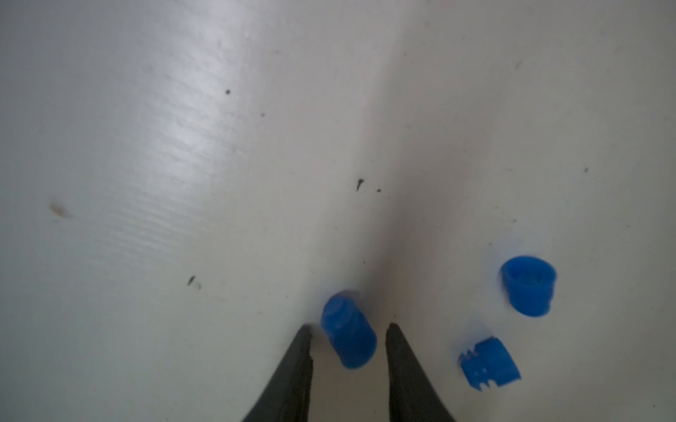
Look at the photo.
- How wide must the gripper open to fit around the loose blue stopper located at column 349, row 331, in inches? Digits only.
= 0.6
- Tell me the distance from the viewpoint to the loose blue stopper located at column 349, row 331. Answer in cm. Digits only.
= 8.4
